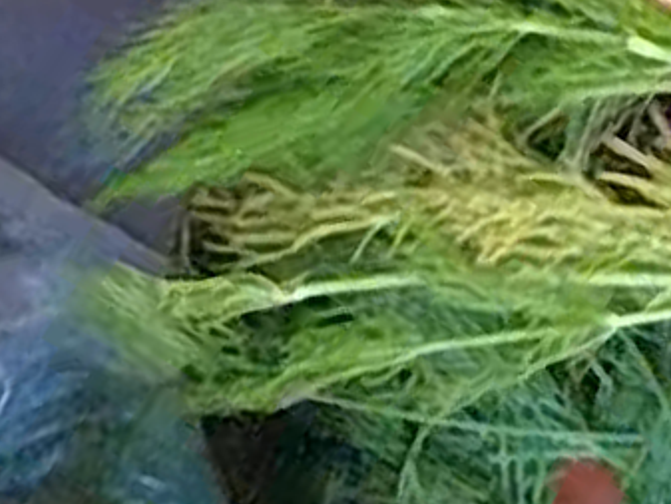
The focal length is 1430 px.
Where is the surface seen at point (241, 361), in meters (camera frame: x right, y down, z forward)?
(-0.016, 0.019, 0.267)

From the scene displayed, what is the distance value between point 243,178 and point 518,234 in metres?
0.06

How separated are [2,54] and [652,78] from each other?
520mm

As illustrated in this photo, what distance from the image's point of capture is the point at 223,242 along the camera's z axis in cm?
26.2

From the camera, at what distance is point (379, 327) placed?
0.820ft

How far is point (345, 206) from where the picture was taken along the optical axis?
250mm

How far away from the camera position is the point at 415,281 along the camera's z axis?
24.4cm

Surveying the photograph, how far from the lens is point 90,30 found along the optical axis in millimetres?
730

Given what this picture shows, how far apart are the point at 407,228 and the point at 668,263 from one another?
4.4 centimetres

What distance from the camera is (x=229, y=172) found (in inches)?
10.97

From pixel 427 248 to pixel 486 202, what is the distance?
1.3 cm

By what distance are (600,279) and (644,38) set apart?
0.04 metres

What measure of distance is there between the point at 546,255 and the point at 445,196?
20 millimetres

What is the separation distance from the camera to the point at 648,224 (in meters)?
0.23

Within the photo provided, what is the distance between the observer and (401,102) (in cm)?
25.9

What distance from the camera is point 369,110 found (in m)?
0.26

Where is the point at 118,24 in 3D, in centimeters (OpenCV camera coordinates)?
(-10.6, -11.3, 73.2)

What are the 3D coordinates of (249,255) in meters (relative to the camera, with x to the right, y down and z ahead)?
(-0.015, 0.000, 0.261)
